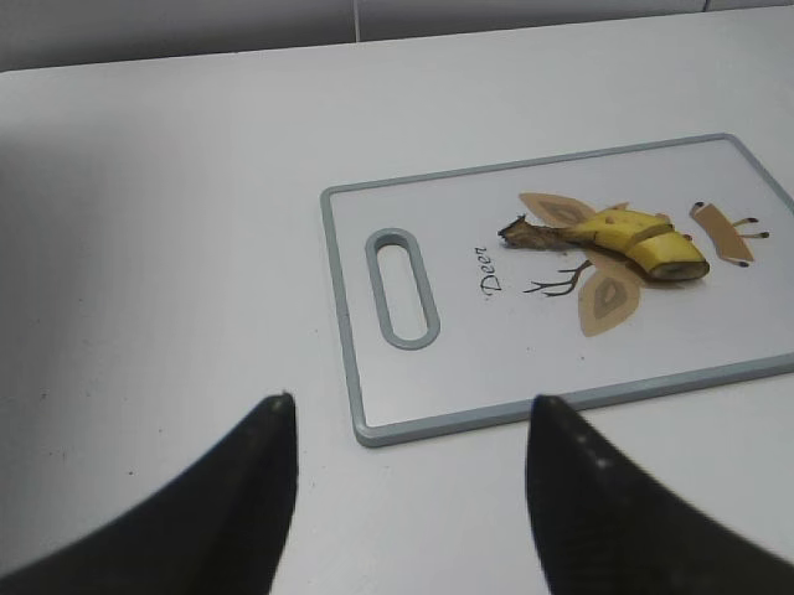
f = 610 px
In 3D, how far are the fingertips from the board @ column 361, row 428 in m? Return JSON.
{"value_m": 0.250}
